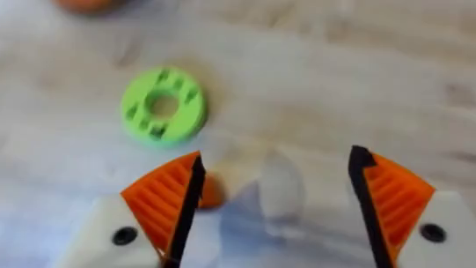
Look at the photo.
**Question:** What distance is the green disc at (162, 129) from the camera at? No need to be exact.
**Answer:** 14in

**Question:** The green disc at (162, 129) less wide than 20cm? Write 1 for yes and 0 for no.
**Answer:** 1

